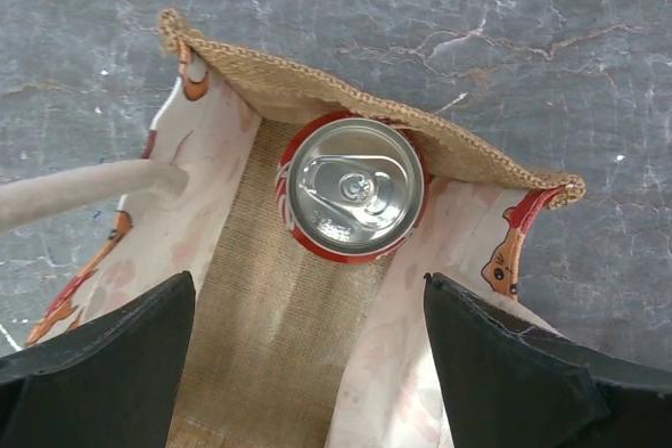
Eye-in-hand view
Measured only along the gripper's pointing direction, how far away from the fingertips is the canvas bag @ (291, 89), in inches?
Close to 2.3 inches.
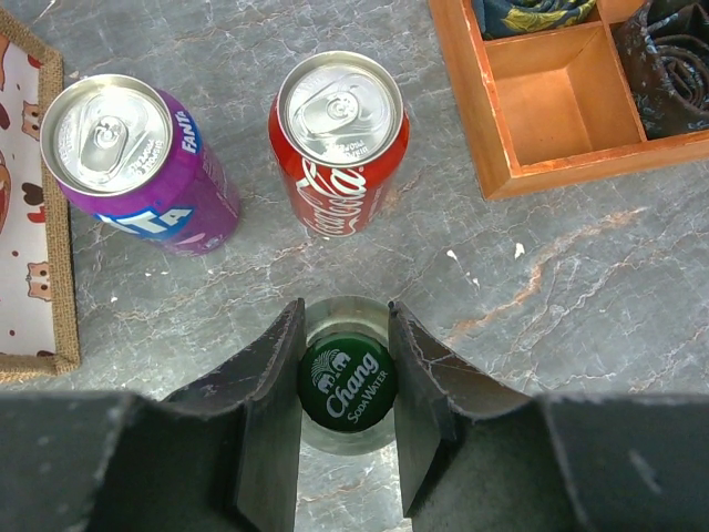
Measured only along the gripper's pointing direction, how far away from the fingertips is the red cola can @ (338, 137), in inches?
Close to 3.0 inches.
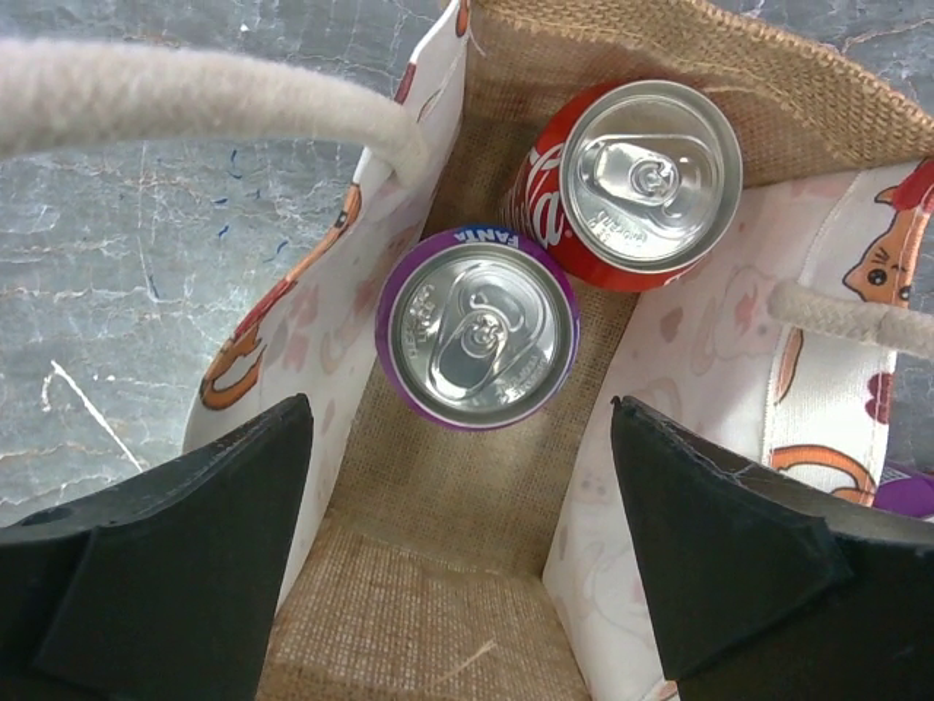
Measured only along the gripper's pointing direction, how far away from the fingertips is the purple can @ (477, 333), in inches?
Close to 1.1 inches.
